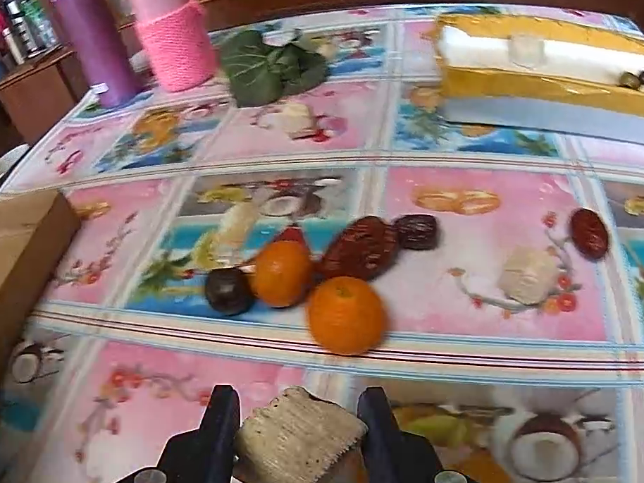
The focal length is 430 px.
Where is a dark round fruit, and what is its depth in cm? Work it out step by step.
Location: (229, 290)
Endpoints: (220, 268), (236, 315)
Span in the image = sqrt((236 - 220)**2 + (315 - 268)**2) = 50 px
True span ~ 2.6 cm
Distance = focal length * true span / span in the image = 430 * 2.6 / 50 = 22.4 cm
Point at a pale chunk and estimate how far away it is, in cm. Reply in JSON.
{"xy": [527, 276], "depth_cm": 17.8}
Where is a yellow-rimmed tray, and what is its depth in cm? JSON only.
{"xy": [583, 109], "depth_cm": 24.4}
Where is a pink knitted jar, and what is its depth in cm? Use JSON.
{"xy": [171, 35], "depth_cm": 41.9}
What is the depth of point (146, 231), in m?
0.298
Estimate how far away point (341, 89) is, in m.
0.377
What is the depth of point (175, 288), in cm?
25.3
